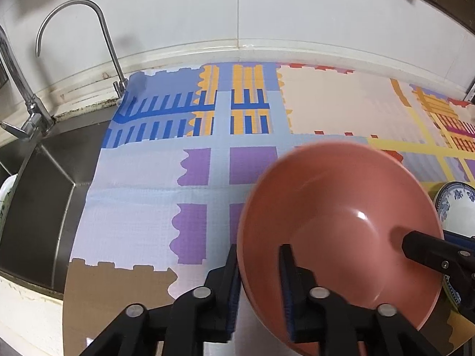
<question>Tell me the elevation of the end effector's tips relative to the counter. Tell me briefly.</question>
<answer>The tips are 90 millimetres up.</answer>
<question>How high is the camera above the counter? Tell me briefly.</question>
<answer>It's 220 millimetres up.</answer>
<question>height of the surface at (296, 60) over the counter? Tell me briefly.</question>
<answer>It's 19 millimetres up.</answer>
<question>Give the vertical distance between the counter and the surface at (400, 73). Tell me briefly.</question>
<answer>It's 29 millimetres up.</answer>
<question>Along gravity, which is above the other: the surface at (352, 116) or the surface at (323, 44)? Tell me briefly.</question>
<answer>The surface at (323, 44) is higher.</answer>
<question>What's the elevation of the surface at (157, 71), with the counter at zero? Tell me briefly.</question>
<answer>It's 17 millimetres up.</answer>
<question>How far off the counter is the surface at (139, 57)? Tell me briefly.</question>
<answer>Its height is 48 millimetres.</answer>
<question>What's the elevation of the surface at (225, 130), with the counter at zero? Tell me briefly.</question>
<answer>It's 0 millimetres up.</answer>
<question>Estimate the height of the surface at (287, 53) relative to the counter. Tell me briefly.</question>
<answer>Its height is 33 millimetres.</answer>
